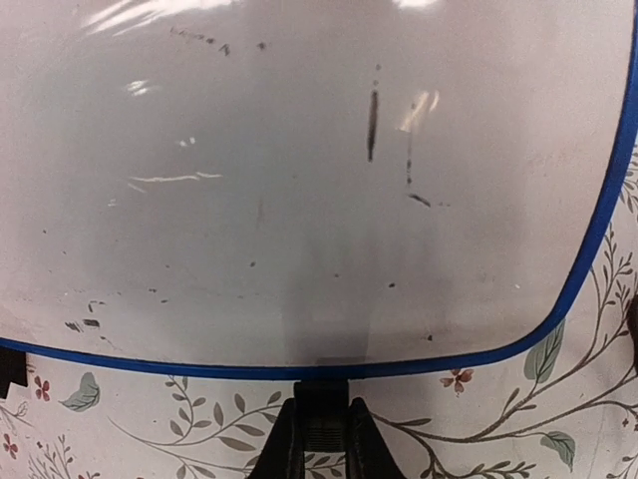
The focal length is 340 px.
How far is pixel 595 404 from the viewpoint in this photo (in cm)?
9.7

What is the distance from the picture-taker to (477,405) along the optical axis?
0.102 m

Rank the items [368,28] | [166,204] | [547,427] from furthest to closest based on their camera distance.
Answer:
[547,427]
[166,204]
[368,28]

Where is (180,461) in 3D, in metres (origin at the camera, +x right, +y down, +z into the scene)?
(-0.053, 0.085, 0.103)

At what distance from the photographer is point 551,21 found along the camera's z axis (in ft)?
0.139

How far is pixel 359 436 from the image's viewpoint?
0.070m

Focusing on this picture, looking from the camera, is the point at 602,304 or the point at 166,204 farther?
the point at 602,304

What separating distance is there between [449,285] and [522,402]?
0.069 m

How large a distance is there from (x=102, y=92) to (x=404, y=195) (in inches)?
2.43

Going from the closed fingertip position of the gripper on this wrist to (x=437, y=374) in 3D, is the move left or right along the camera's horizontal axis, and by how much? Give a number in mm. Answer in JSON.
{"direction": "right", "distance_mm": 39}

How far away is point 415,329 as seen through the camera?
0.091m

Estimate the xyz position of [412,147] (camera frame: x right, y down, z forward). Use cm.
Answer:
(1.7, -1.6, 5.9)

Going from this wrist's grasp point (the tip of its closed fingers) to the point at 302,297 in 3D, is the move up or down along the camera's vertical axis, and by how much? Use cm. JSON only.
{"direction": "up", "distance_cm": 3.7}

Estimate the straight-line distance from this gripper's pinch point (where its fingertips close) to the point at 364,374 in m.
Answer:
0.020

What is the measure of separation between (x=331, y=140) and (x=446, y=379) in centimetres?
9.1

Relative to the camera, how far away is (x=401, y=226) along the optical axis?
6.9 centimetres

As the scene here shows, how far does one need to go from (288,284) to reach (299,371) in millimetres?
43

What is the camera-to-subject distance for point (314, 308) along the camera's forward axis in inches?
3.36

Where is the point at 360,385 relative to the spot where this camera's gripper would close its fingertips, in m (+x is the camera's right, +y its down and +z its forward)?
(0.012, -0.002, 0.014)

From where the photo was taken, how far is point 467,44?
46mm

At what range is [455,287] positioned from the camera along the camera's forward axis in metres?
0.080

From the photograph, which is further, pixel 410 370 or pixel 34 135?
pixel 410 370

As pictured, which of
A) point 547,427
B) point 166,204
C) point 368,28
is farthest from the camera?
point 547,427

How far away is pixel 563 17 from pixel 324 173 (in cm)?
5.6

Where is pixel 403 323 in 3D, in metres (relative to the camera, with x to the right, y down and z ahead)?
(0.022, 0.023, 0.089)
